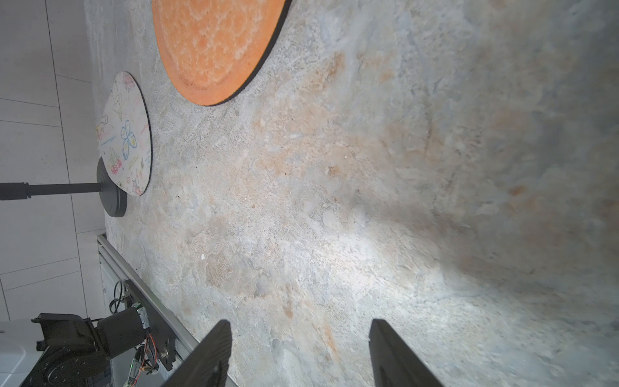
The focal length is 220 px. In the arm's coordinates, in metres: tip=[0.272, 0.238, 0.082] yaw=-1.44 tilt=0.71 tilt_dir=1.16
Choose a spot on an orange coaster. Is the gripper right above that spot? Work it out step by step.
Orange coaster: pixel (216, 36)
Going straight down, the gripper lands at: (362, 270)
Offset right in the image ≈ -0.144 m
Offset up in the image ≈ 0.181 m
Image right, in the arm's axes = (cos(yaw), sin(yaw)) = (cos(-1.44), sin(-1.44)) = (0.130, -0.991)
Image up, in the arm's axes = (-sin(yaw), cos(yaw)) = (0.991, 0.130)
Move = offset right · image right + offset up · image up = -0.144 · (0.130, -0.991) + 0.181 · (0.991, 0.130) = (0.161, 0.166) m
Goal = tip + move = (0.272, 0.238) + (0.161, 0.166) = (0.433, 0.404) m
Distance to move = √(0.161² + 0.166²) = 0.231 m
Lined up (within 0.02 m)? 0.231 ≥ 0.02, so no
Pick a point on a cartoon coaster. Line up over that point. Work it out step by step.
Cartoon coaster: pixel (123, 129)
Going straight down, the gripper lands at: (362, 270)
Offset right in the image ≈ -0.425 m
Offset up in the image ≈ 0.132 m
Image right, in the arm's axes = (cos(yaw), sin(yaw)) = (cos(-1.44), sin(-1.44)) = (0.130, -0.991)
Image up, in the arm's axes = (-sin(yaw), cos(yaw)) = (0.991, 0.130)
Move = offset right · image right + offset up · image up = -0.425 · (0.130, -0.991) + 0.132 · (0.991, 0.130) = (0.076, 0.438) m
Goal = tip + move = (0.272, 0.238) + (0.076, 0.438) = (0.348, 0.676) m
Distance to move = √(0.076² + 0.438²) = 0.445 m
Already lined up (within 0.02 m)? 0.445 ≥ 0.02, so no
